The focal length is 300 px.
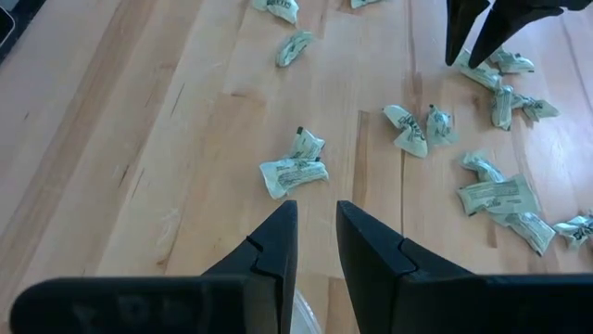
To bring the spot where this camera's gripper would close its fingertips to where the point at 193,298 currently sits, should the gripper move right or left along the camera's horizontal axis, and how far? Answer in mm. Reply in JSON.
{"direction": "left", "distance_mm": 22}

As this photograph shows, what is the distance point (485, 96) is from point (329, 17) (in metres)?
0.191

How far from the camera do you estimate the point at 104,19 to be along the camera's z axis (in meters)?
0.291

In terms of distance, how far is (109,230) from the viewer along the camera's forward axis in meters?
0.219

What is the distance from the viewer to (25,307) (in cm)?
3.5

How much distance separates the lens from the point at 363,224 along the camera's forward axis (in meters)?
0.086

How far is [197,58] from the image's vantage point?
0.947 ft

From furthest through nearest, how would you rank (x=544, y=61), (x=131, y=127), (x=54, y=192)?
(x=544, y=61) → (x=131, y=127) → (x=54, y=192)

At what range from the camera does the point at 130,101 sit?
261mm

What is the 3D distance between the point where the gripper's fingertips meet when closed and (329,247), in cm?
13.6

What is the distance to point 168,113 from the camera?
0.859ft

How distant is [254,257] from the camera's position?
0.065m

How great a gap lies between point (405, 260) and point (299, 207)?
181 mm

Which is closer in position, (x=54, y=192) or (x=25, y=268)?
(x=25, y=268)

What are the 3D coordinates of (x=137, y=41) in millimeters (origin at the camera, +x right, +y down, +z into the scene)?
(-150, -119, 287)

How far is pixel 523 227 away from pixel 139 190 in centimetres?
32.0

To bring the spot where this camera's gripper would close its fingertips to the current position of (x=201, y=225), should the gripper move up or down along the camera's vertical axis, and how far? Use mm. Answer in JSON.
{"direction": "down", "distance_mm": 27}

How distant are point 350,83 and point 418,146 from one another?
0.297ft

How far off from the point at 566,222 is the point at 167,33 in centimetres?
41.6

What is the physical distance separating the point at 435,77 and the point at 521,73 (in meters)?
0.112

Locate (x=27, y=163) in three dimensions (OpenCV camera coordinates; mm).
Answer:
(-204, -1, 229)

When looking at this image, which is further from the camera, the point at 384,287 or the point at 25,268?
the point at 25,268

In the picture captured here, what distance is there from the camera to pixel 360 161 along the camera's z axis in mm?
270

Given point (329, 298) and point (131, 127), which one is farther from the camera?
point (131, 127)

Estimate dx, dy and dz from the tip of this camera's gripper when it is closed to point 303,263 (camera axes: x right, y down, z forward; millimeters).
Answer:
(-4, 56, 120)

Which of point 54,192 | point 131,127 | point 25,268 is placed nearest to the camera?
point 25,268

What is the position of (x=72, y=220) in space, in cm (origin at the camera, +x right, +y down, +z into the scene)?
(-16.2, 4.0, 21.8)
